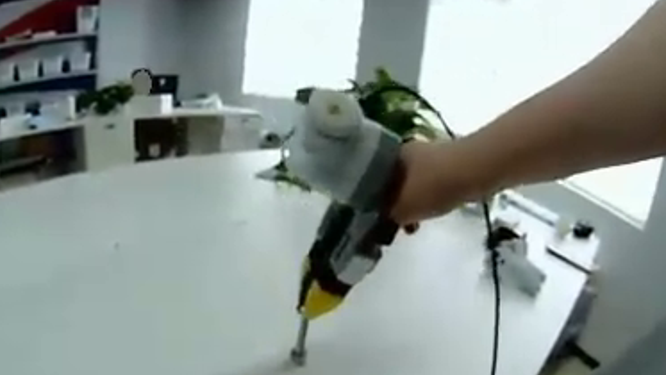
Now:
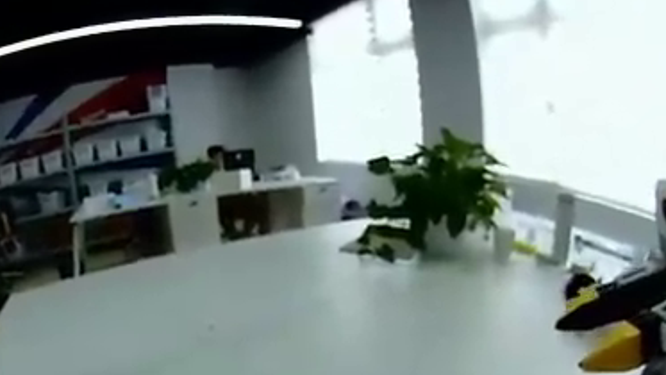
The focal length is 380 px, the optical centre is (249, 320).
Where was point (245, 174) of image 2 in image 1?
[166, 99]
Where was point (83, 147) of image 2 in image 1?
[4, 67]
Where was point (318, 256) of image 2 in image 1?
[234, 181]
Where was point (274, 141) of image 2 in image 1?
[200, 69]
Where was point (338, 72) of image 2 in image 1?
[278, 7]
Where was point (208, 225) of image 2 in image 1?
[123, 147]
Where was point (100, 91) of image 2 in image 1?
[29, 11]
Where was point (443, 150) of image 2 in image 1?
[375, 88]
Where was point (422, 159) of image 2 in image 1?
[353, 95]
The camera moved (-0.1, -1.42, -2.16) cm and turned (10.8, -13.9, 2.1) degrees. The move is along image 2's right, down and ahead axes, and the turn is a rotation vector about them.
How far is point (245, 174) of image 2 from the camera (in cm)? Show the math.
In image 1: (166, 99)
Lens distortion: too large to triangulate
Depth ≈ 312.9 cm
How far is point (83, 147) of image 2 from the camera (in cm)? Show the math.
In image 1: (4, 67)
Lens distortion: too large to triangulate
Depth ≈ 453.0 cm
